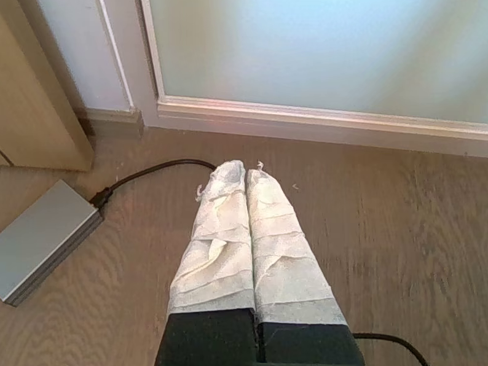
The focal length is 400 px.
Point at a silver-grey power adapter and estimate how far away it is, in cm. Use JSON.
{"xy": [15, 261], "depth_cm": 68.9}
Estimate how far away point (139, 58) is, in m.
0.680
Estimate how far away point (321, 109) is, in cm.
79.7
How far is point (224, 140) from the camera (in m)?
0.857
